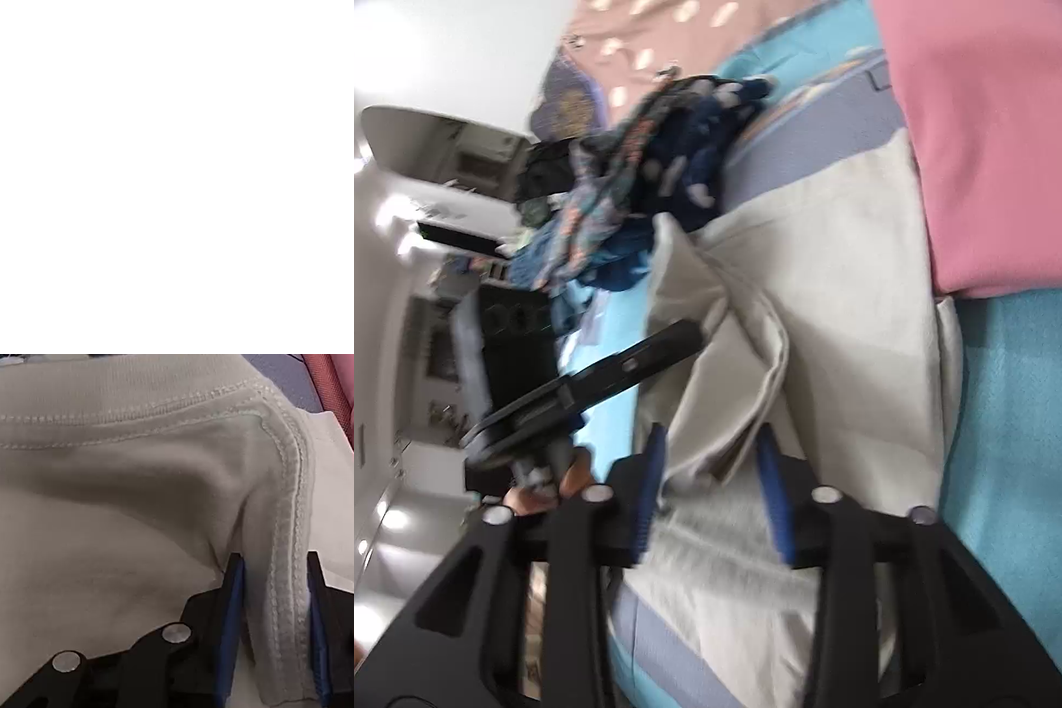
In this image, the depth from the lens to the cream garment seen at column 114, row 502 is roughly 13.4 cm.
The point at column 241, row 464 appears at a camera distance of 12.2 cm.
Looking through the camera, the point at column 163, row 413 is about 11.3 cm away.
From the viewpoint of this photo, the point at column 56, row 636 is 11.6 cm away.
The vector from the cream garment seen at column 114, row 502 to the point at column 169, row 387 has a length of 4.7 cm.
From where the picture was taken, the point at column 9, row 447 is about 11.5 cm away.
